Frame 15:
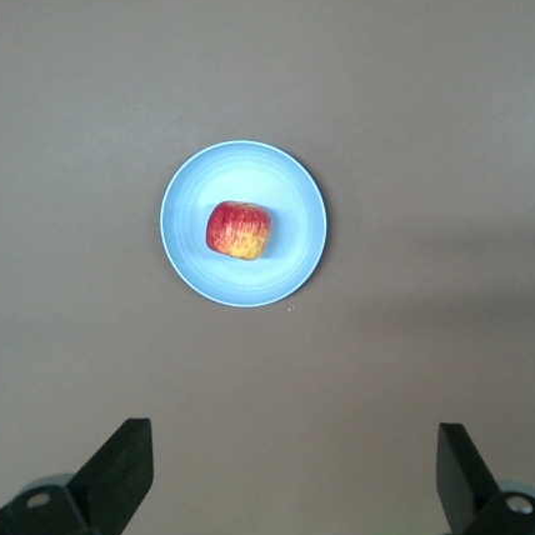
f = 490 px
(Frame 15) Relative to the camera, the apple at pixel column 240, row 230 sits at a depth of 0.529 m.
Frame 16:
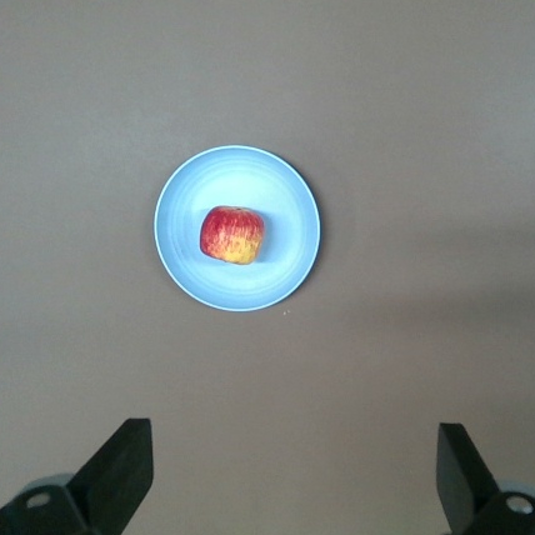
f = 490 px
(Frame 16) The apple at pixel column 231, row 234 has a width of 0.067 m.
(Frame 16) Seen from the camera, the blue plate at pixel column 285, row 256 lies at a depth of 0.599 m.
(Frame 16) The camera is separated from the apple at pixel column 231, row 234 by 0.529 m.
